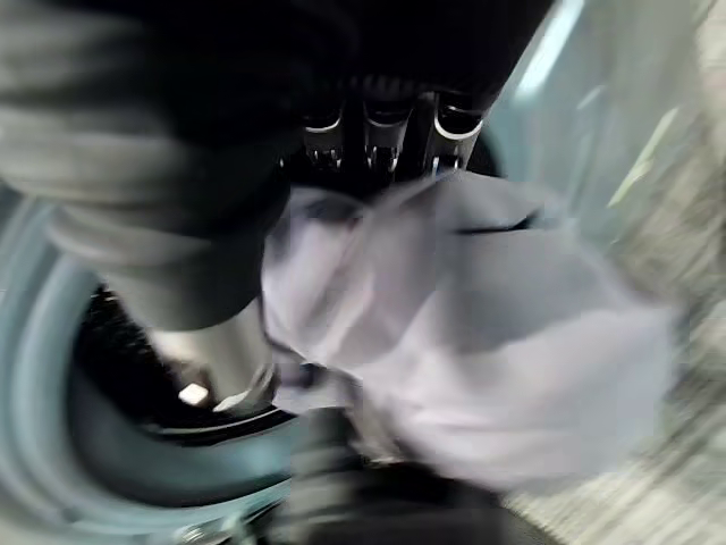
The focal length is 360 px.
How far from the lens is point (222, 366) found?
79 millimetres

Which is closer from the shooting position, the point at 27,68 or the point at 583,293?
the point at 27,68

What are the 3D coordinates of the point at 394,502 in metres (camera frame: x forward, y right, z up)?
(0.093, 0.012, -0.055)

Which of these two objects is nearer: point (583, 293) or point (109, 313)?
point (583, 293)

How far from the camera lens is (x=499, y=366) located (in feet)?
0.244

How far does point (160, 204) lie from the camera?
0.048 metres

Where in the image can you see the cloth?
(488, 330)

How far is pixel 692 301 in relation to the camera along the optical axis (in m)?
0.401

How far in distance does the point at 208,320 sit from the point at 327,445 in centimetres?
5.8

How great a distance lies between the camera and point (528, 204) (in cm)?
8.8

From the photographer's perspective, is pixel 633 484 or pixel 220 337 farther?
pixel 633 484

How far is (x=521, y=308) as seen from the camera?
0.245ft

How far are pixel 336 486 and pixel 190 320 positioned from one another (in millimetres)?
64

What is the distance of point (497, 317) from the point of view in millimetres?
75

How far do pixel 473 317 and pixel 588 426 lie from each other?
0.038m

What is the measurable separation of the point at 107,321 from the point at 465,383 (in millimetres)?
105

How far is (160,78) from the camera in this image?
1.49 inches

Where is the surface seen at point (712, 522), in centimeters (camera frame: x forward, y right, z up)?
(38.3, 40.5, -25.9)
